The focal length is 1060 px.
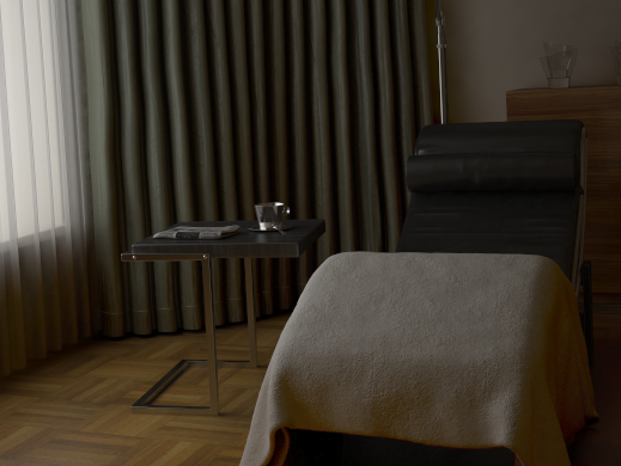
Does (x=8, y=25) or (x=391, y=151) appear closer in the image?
(x=8, y=25)

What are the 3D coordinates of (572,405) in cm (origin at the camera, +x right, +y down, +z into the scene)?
(64, 42, 273)

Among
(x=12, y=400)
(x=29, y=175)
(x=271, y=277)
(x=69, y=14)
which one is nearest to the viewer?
(x=12, y=400)

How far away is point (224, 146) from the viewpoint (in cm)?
424

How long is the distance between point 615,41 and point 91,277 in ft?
7.92

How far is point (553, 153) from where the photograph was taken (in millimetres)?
3601

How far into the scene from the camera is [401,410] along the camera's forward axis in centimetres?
241

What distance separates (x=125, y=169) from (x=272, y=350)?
913mm

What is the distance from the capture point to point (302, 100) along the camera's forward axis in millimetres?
4442

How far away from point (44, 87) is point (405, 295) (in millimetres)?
1762

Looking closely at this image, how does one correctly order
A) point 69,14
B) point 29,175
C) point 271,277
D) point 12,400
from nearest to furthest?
point 12,400 → point 29,175 → point 69,14 → point 271,277

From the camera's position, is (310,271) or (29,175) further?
(310,271)

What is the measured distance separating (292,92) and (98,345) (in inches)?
52.1

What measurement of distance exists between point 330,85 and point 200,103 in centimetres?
64

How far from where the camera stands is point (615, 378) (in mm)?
3477

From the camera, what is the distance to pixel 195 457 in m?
2.86

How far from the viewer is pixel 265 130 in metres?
4.35

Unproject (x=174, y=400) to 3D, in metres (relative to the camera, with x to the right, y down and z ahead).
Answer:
(-0.43, 0.53, 3.36)

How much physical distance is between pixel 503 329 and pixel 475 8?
260 cm

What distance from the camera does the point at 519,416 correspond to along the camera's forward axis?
90.9 inches

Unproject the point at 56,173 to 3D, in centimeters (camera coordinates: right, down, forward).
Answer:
(-95, -22, 389)

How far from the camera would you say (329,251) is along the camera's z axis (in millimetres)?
4577

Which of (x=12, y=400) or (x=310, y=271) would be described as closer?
(x=12, y=400)
